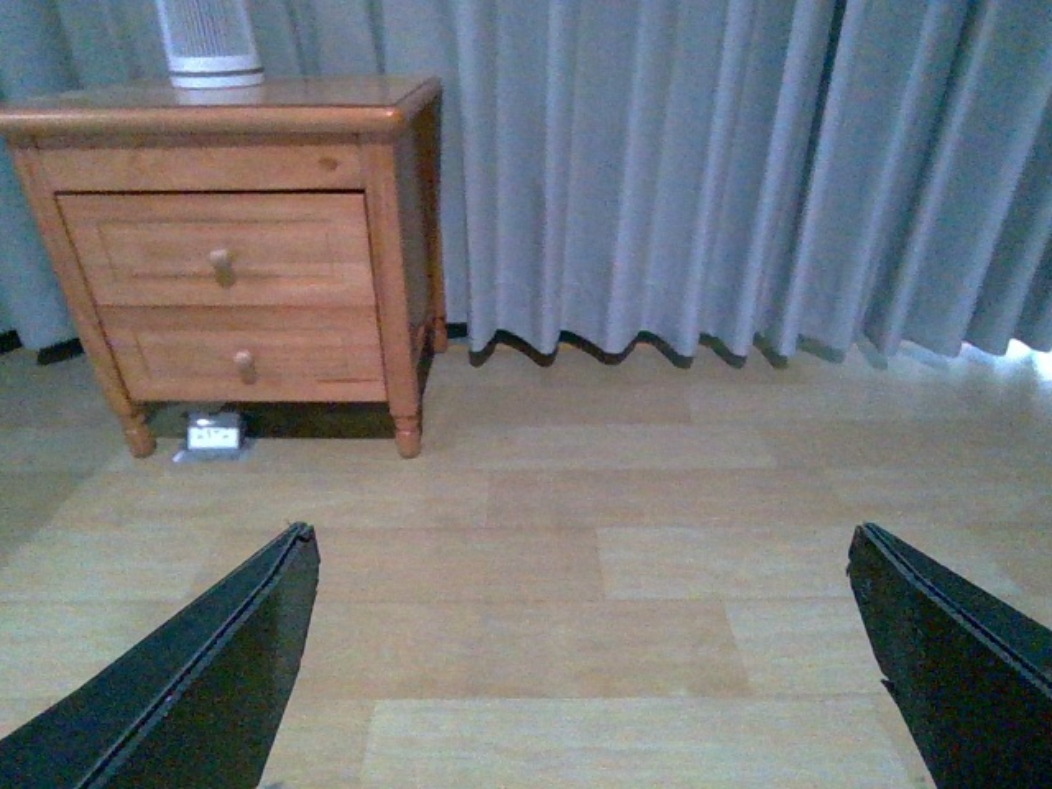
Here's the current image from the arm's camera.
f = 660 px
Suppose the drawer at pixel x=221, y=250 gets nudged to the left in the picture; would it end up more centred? No.
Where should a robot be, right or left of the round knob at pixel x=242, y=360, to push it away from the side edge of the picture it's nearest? Left.
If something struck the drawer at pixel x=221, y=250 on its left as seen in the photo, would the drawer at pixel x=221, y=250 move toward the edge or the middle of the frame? The middle.
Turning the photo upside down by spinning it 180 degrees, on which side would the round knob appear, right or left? Right.
